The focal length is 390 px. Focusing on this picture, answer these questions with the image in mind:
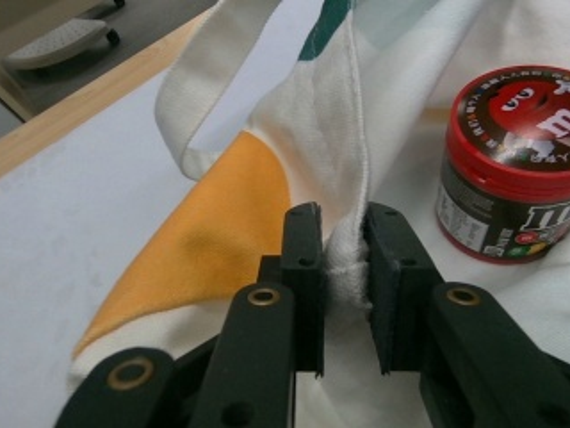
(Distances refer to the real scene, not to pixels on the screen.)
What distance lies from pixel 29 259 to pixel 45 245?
1.3cm

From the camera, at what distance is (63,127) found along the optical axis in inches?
15.15

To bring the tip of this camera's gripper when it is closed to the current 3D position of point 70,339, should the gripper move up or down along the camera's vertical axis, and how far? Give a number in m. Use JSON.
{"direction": "down", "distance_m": 0.066}

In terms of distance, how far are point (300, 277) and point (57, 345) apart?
0.21 metres

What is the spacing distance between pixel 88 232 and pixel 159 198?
54mm

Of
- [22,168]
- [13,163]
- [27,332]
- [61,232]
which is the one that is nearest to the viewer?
[27,332]

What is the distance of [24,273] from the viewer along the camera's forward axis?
265 mm

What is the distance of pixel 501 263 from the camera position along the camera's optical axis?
0.19 metres

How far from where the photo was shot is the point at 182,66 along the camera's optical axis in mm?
178

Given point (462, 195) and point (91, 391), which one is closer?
point (91, 391)

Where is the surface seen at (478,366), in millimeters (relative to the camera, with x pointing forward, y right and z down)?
(53, 27, 21)

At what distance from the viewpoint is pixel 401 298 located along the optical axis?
0.251ft

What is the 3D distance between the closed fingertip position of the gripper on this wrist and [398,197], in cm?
12.8

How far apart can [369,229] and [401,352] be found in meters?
0.03

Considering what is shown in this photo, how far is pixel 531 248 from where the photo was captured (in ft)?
0.57

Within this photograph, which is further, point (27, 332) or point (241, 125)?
point (241, 125)

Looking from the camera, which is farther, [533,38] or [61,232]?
[61,232]

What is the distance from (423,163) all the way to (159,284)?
17.9 centimetres

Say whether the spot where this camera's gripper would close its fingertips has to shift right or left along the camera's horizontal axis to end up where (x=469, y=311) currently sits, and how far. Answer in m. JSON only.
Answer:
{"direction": "right", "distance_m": 0.017}

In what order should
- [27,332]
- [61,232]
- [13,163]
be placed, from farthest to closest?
[13,163]
[61,232]
[27,332]

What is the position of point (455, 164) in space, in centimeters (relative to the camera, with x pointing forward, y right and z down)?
(16.2, 7.3, -2.1)

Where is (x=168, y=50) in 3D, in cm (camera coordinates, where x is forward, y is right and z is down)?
(41.9, -12.5, -17.5)

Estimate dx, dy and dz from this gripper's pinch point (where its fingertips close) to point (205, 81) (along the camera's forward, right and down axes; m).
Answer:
(0.071, -0.052, -0.070)

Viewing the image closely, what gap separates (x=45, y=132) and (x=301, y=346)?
15.83 inches

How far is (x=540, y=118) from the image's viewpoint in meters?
0.14

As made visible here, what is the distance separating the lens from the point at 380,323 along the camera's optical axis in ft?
0.28

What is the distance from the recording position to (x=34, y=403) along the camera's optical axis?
21.2 cm
